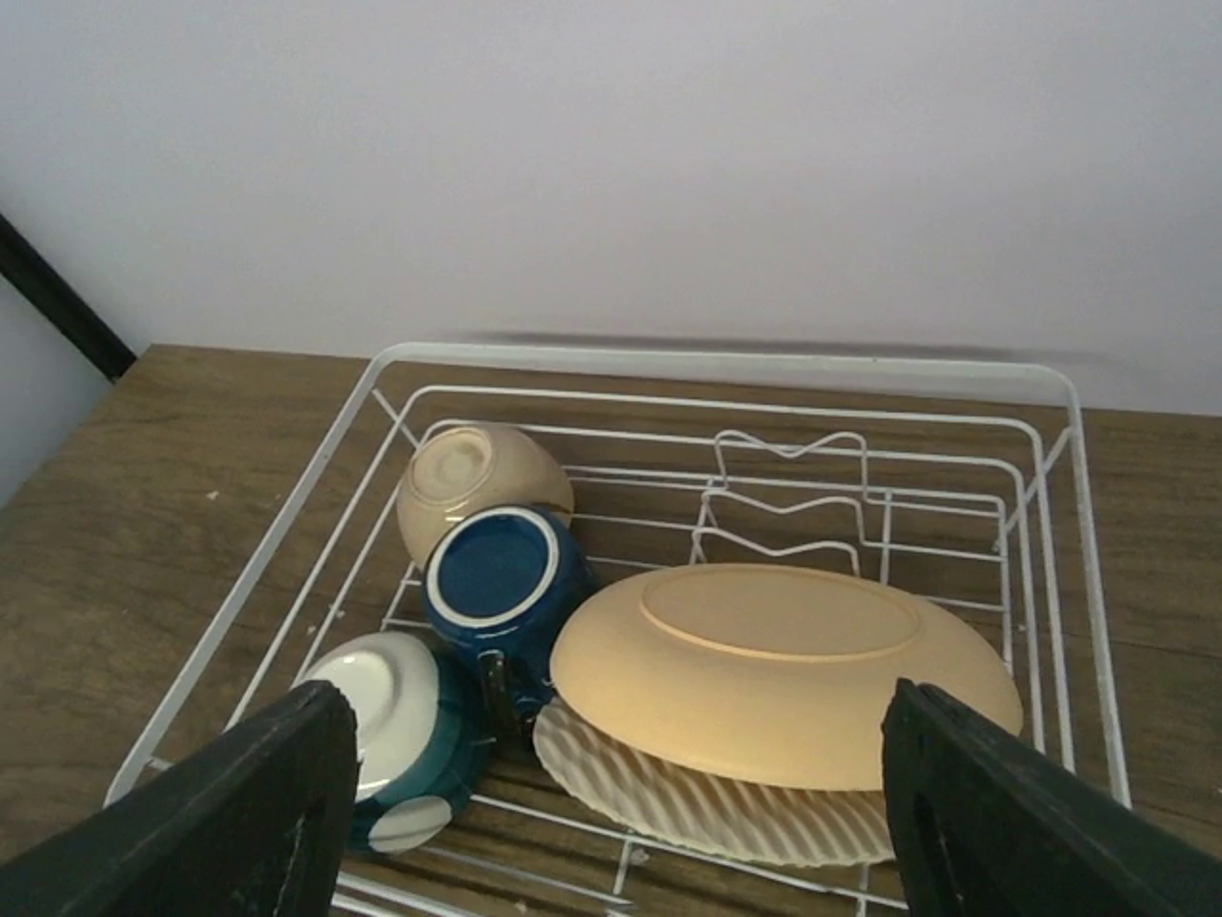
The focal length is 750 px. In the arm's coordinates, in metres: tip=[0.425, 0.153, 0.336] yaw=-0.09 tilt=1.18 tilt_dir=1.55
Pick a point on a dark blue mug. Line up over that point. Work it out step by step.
Dark blue mug: at (506, 577)
Spot straight below the gripper: below the picture
Offset right in the picture ≈ -0.095 m
Offset up in the picture ≈ 0.166 m
Picture right, in the arm's axes = (cos(yaw), sin(yaw)) = (cos(-0.09), sin(-0.09)) = (0.996, -0.090)
Picture up, in the arm's axes = (-sin(yaw), cos(yaw)) = (0.090, 0.996)
Move = offset right × picture right + offset up × picture up = -0.095 × (0.996, -0.090) + 0.166 × (0.090, 0.996) = (-0.080, 0.174) m
Goal = tip + move = (0.425, 0.153) + (-0.080, 0.174) = (0.345, 0.327) m
Length of the move = √((-0.080)² + 0.174²) = 0.192 m
Lined up to begin with (within 0.02 m)? 0.192 ≥ 0.02, so no
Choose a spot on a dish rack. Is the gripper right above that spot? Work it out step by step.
Dish rack: at (930, 478)
Spot straight below the gripper: below the picture
Offset right in the picture ≈ 0.146 m
Offset up in the picture ≈ 0.269 m
Picture right, in the arm's axes = (cos(yaw), sin(yaw)) = (cos(-0.09), sin(-0.09)) = (0.996, -0.090)
Picture up, in the arm's axes = (-sin(yaw), cos(yaw)) = (0.090, 0.996)
Move = offset right × picture right + offset up × picture up = 0.146 × (0.996, -0.090) + 0.269 × (0.090, 0.996) = (0.170, 0.255) m
Goal = tip + move = (0.425, 0.153) + (0.170, 0.255) = (0.595, 0.408) m
Length of the move = √(0.170² + 0.255²) = 0.306 m
Lined up (within 0.02 m)? 0.306 ≥ 0.02, so no
